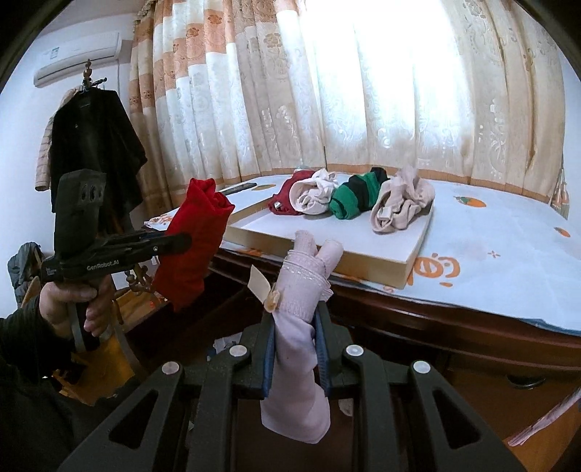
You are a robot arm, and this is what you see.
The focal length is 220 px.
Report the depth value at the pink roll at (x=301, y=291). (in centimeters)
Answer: About 10.1 cm.
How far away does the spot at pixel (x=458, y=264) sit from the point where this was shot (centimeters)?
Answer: About 20.1 cm.
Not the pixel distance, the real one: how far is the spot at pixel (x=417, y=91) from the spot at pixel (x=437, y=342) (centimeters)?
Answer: About 63.8 cm.
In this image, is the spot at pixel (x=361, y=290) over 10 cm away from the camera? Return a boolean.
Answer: True
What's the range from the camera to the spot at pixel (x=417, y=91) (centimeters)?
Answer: About 43.7 cm.
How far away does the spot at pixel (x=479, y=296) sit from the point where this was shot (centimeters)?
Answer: About 15.0 cm.
